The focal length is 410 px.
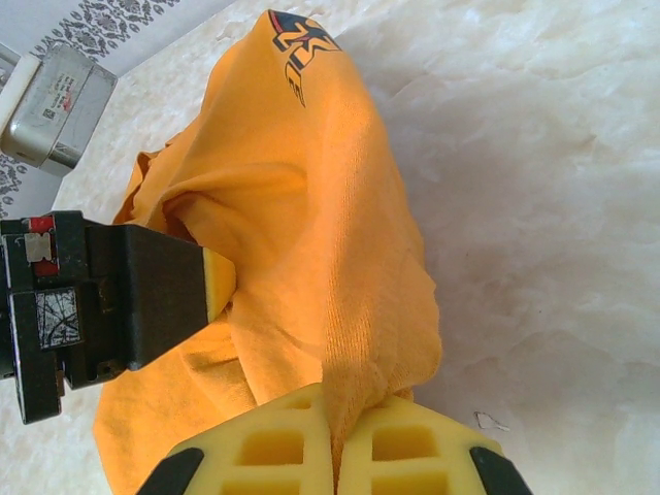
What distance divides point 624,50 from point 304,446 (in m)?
0.268

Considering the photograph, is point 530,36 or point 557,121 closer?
point 557,121

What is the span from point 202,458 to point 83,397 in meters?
0.416

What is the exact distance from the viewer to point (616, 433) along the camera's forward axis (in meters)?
0.165

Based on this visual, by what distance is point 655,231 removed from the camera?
0.599 ft

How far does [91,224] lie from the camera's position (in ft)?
0.481

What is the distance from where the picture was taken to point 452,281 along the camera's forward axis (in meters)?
0.228

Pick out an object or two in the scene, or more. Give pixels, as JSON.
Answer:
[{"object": "t-shirt", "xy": [308, 207]}]

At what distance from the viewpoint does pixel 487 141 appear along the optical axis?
0.812 ft

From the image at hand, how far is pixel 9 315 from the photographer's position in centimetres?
13.0

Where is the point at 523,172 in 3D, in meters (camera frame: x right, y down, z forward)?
(0.109, -0.045, 0.228)

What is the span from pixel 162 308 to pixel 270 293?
61 mm

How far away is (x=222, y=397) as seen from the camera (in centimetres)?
20.6

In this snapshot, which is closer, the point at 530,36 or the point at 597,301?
the point at 597,301

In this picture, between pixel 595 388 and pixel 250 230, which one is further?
pixel 250 230

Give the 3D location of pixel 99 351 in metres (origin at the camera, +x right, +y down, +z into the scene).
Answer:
(-0.085, 0.037, 0.149)

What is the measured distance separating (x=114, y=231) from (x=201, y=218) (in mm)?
79

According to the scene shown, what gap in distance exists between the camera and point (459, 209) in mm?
242
